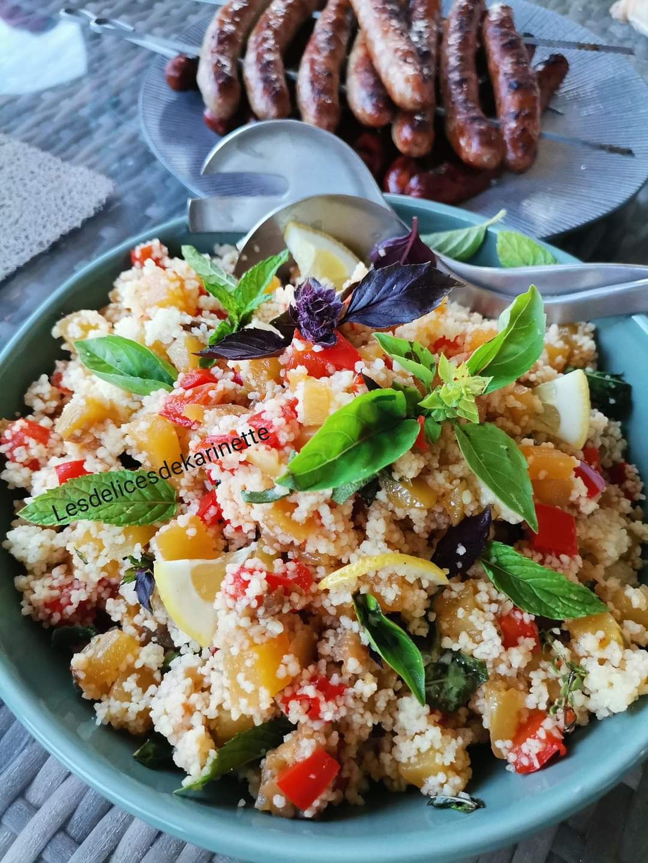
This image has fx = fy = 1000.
### How much is the distance from the lemon wedge near 383,564 to the basil sprig near 104,500?
Around 4.7 inches.

### Distance of the green herb garnish near 537,585 from the lens?
Around 15.2 inches.

### How far into the scene is the basil sprig near 104,500, counting from the camera?
Around 16.2 inches.

### What's the z-distance of the diced yellow squash near 503,714 from the camera?
Around 15.1 inches.

### Tell me the distance from the viewpoint to the lemon wedge near 383,564.
Around 14.8 inches.

### Which is at a greater distance from the camera, point 97,280 or point 179,558?
Point 97,280.

